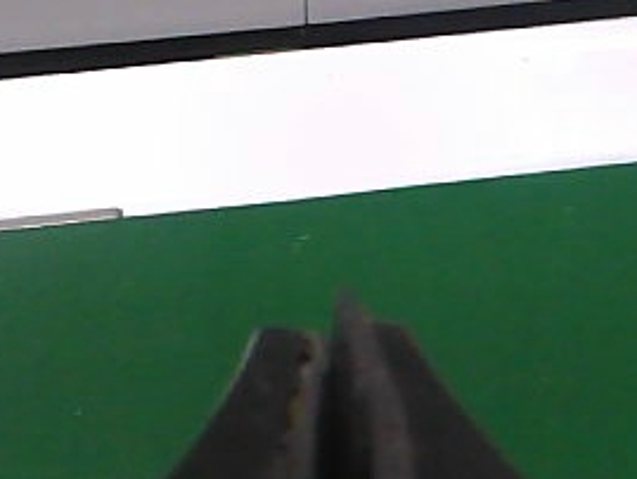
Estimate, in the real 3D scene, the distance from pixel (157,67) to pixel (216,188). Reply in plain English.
The direct distance between pixel (157,67) and pixel (216,188) works out to 8.9 cm.
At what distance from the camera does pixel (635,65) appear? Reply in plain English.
The camera is separated from pixel (635,65) by 55.8 cm.
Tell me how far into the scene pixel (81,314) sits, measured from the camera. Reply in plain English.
The camera sees pixel (81,314) at a depth of 37.2 cm.
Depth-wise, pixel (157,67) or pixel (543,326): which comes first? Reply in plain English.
Looking at pixel (157,67) and pixel (543,326), what sits nearer the lens is pixel (543,326).
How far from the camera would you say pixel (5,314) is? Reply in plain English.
Seen from the camera, pixel (5,314) lies at a depth of 37.3 cm.
